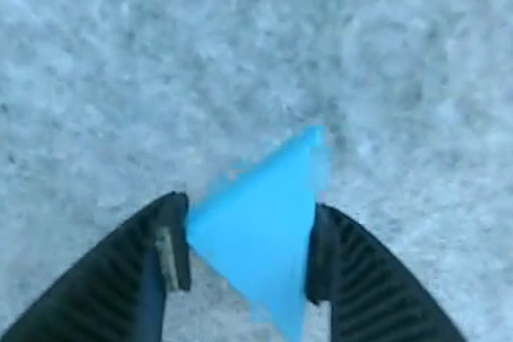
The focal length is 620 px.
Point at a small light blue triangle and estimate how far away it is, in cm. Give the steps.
Pixel: (251, 230)
Endpoints: (188, 217), (308, 235)
Apparent span = √((308 − 188)² + (235 − 217)²) = 121 px
True span ≈ 2.3 cm
Depth = focal length × true span ÷ apparent span = 620 × 2.3 ÷ 121 = 11.8 cm
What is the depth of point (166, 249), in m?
0.11
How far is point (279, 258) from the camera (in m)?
0.12
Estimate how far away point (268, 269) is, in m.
0.12
